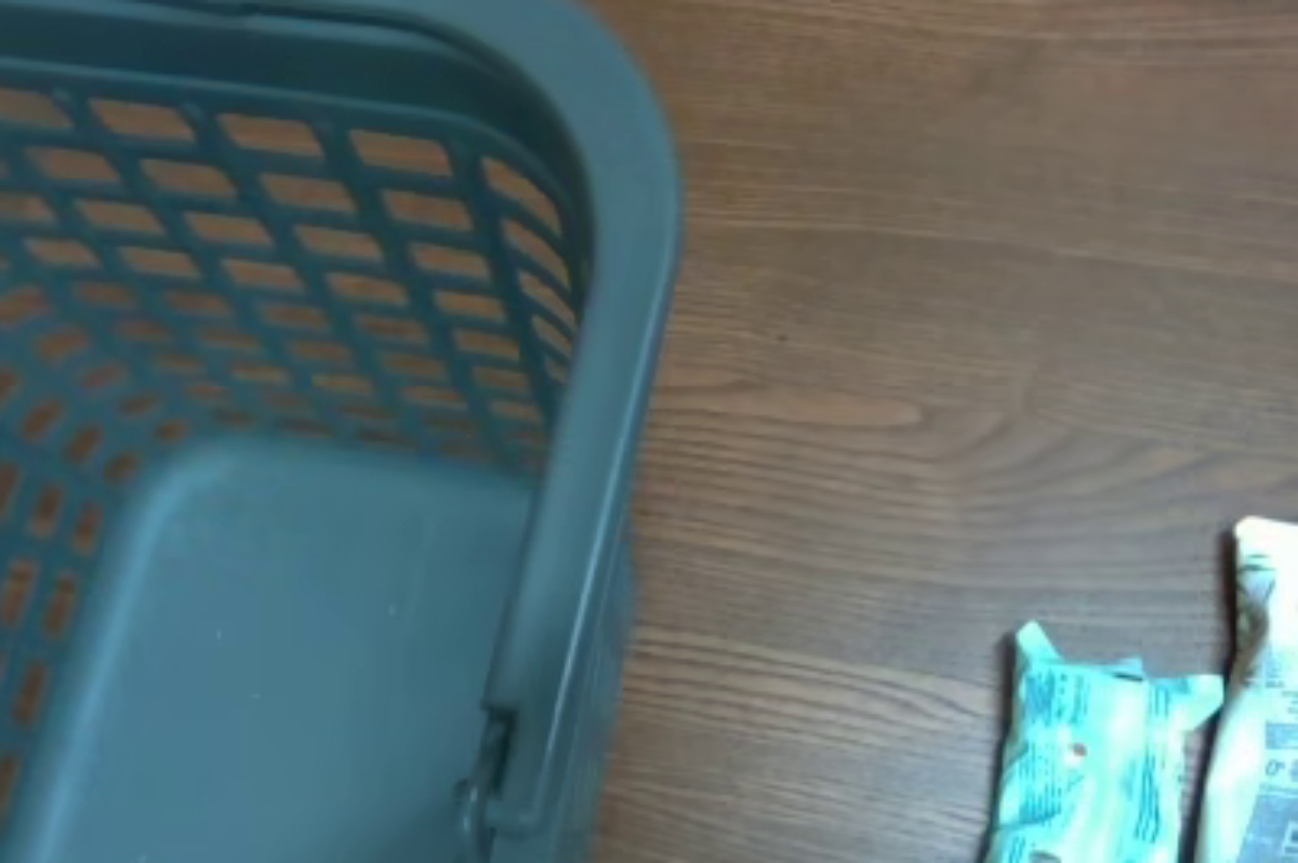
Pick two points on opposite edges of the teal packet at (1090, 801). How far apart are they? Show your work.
Real size ≈ 6.8 cm
Edges: (1000, 783), (1178, 819)
Size in pixels = √((1178 − 1000)² + (819 − 783)²) = 182 px
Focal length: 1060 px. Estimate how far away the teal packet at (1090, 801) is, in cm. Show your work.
Depth = focal length × real size / size in pixels = 1060 × 6.8 / 182 = 39.6 cm
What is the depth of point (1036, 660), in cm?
42.6
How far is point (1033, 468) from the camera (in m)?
0.473
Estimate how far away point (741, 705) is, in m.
0.454
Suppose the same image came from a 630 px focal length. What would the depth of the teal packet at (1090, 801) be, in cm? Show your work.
Depth = focal length × real size / size in pixels = 630 × 6.8 / 182 = 23.5 cm
